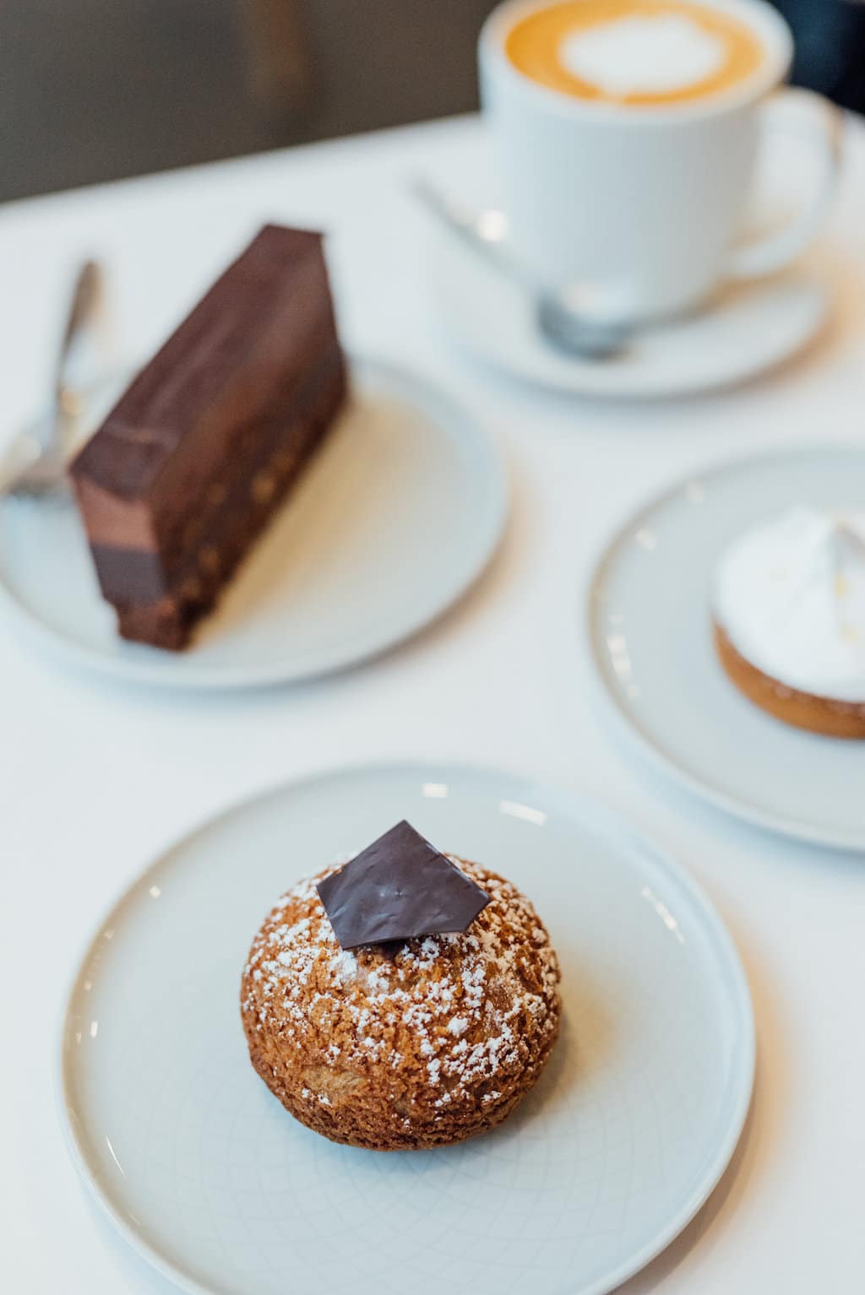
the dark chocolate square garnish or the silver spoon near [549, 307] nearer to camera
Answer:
dark chocolate square garnish
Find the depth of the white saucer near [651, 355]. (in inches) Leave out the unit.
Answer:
26.5
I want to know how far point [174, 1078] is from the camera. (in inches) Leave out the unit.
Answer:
19.1
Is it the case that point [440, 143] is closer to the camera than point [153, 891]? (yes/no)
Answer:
No
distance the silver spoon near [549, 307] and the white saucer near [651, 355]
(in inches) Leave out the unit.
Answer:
1.6
